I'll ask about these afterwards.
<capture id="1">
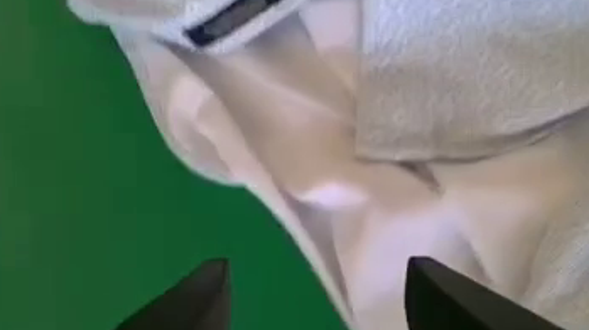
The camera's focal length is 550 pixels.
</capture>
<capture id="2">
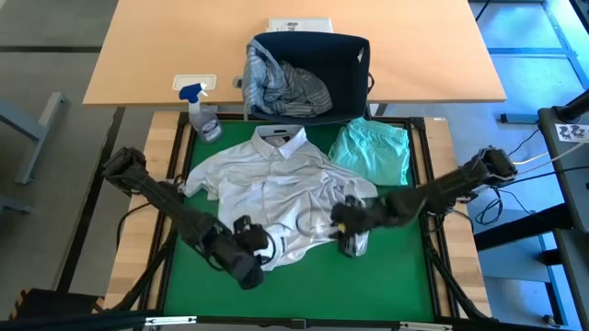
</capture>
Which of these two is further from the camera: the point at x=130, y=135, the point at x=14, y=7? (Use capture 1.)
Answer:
My answer is the point at x=14, y=7.
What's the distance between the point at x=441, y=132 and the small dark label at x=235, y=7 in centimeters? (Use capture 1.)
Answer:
About 11.2 centimeters, straight-line.
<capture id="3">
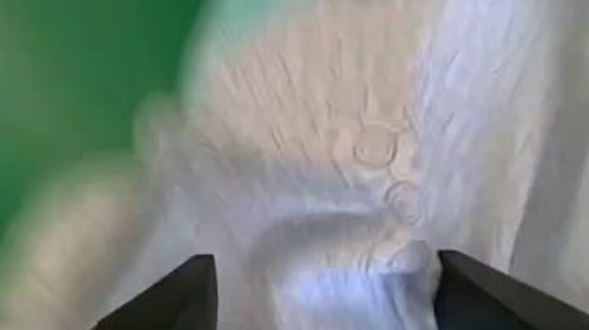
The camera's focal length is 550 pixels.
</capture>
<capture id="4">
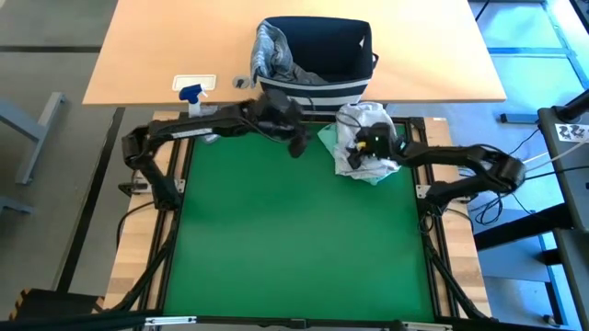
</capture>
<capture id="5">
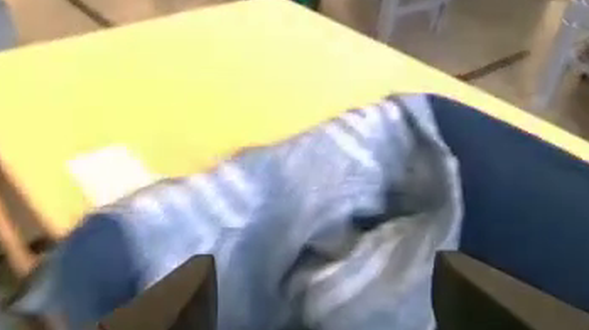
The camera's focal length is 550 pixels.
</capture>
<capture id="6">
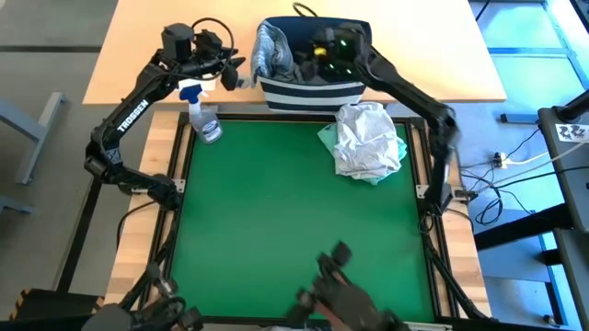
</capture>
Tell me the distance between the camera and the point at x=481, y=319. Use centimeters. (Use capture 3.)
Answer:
I'd say 8.5 centimeters.
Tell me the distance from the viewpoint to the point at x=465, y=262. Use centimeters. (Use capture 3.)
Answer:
The camera is 10.2 centimeters from the point at x=465, y=262.
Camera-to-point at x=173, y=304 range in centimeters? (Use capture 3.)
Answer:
It's 8.0 centimeters away.
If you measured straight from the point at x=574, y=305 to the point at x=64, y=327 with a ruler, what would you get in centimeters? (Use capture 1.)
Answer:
approx 22.8 centimeters
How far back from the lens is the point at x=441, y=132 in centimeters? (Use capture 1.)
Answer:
24.3 centimeters.
